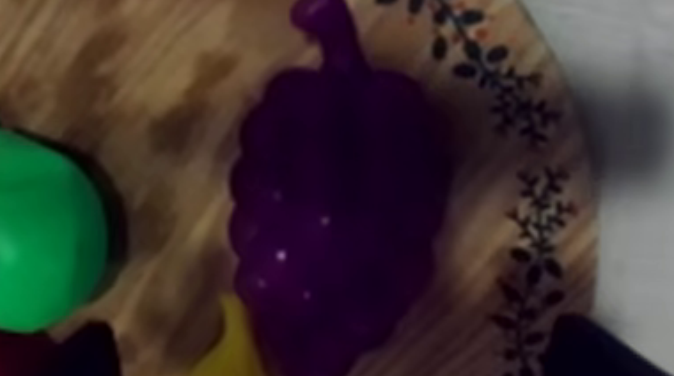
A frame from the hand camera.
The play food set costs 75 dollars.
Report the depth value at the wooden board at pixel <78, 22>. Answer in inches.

Close to 9.8 in.

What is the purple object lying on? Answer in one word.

Board

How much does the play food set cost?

The play food set costs 75 dollars.

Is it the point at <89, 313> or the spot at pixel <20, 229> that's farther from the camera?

The point at <89, 313>, I'd say.

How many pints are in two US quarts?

Four pints

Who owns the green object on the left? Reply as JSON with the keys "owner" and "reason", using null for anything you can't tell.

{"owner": null, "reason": "The photo doesn't show who owns the green object."}

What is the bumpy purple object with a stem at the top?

A toy bunch of grapes

